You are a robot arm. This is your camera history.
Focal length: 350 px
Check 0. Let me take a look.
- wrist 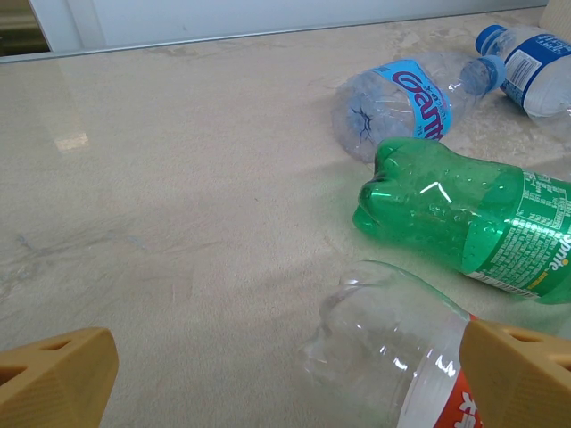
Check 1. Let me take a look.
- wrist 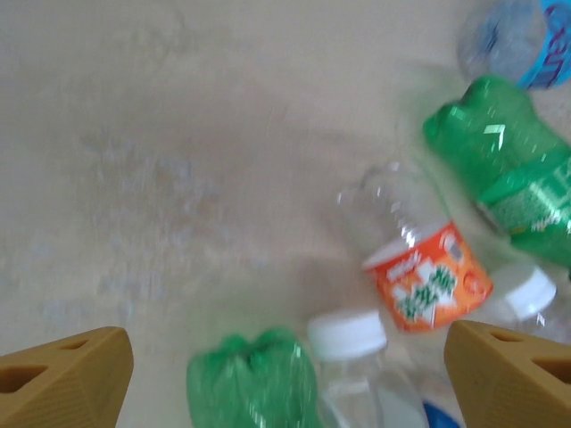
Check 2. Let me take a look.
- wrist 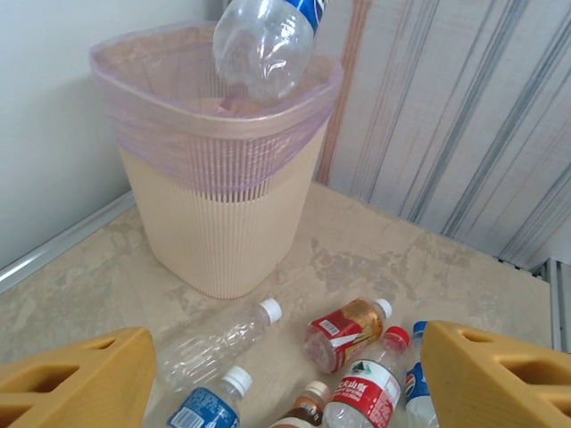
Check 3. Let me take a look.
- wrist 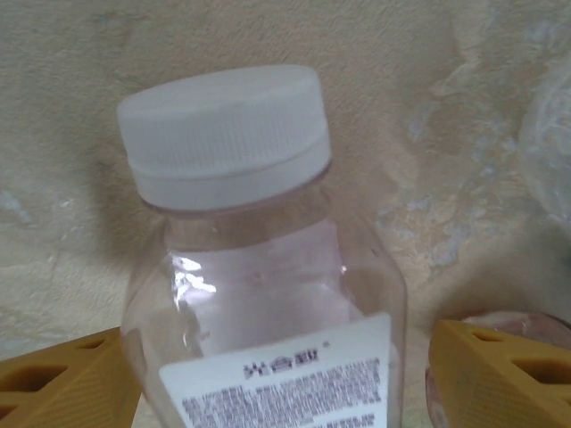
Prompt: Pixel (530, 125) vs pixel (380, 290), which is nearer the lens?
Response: Pixel (530, 125).

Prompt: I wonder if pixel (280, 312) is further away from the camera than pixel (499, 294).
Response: Nope.

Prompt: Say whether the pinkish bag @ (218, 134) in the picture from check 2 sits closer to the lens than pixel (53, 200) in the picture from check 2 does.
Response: Yep.

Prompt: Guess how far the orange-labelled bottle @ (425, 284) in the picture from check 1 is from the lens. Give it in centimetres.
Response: 17 centimetres.

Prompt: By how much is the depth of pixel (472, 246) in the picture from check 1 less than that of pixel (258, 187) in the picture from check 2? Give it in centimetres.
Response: 12 centimetres.

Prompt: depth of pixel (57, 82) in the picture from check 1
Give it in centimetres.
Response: 23 centimetres.

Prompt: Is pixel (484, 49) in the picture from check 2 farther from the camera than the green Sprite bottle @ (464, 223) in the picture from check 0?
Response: Yep.

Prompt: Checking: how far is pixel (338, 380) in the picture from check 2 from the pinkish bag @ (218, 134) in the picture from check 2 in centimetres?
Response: 33 centimetres.

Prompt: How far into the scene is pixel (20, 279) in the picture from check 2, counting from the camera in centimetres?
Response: 50 centimetres.

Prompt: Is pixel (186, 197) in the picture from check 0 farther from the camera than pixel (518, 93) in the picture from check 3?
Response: Yep.

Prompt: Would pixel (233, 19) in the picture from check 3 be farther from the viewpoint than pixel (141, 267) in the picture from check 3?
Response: Nope.

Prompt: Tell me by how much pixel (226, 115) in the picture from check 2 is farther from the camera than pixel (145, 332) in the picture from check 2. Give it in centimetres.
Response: 21 centimetres.

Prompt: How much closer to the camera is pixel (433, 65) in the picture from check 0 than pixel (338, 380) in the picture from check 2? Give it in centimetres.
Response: 15 centimetres.

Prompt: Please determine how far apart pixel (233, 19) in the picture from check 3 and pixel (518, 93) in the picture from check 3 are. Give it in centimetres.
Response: 9 centimetres.

